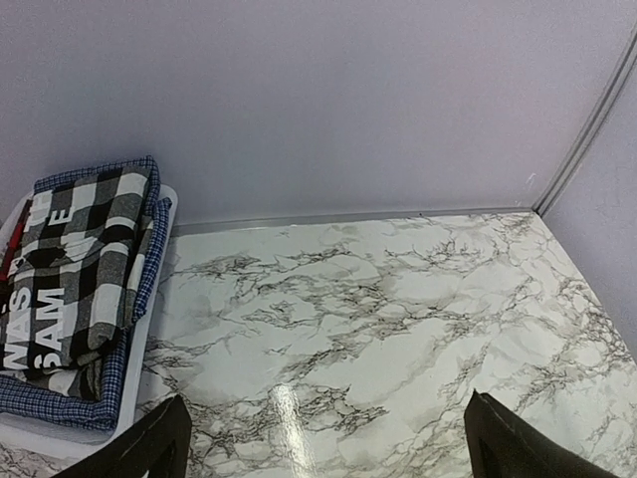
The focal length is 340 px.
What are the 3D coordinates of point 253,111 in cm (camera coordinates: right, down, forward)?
(-9.5, -17.8, 41.5)

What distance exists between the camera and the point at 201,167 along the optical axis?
0.46m

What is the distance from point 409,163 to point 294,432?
1.472 feet

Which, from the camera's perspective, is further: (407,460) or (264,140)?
(264,140)

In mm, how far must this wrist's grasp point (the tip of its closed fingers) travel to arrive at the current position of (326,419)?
299

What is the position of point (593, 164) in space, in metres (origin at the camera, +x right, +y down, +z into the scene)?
(0.626, -0.188, 0.594)

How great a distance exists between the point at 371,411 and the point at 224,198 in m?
0.38

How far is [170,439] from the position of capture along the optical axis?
7.9cm

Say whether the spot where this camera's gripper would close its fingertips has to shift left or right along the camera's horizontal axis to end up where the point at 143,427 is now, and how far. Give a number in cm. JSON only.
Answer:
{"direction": "left", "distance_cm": 4.9}

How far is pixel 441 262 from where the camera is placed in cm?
55.2

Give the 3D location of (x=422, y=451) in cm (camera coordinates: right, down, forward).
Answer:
(11.6, 24.5, 33.7)

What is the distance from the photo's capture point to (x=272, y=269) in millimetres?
488

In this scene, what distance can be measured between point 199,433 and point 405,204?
1.689 ft

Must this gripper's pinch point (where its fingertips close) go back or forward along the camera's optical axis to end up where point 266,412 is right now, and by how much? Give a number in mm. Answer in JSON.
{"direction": "forward", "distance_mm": 255}

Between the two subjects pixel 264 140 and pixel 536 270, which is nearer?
pixel 264 140

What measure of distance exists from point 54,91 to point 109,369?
0.35 meters

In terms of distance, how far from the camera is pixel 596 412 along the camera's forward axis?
14.97 inches

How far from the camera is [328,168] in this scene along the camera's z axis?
520 mm

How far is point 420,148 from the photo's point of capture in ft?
1.75

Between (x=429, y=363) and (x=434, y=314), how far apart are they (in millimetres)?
84

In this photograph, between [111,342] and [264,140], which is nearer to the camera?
[111,342]

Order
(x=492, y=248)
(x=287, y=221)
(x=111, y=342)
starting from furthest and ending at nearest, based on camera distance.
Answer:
1. (x=492, y=248)
2. (x=287, y=221)
3. (x=111, y=342)

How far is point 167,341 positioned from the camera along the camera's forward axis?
0.38 metres

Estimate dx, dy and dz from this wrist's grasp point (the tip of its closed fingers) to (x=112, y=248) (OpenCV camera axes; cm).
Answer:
(-21.2, -5.0, 19.7)

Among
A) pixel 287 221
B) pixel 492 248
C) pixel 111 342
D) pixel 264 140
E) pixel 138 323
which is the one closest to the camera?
pixel 111 342

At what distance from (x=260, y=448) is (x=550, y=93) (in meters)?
0.73

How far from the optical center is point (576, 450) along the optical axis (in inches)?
13.29
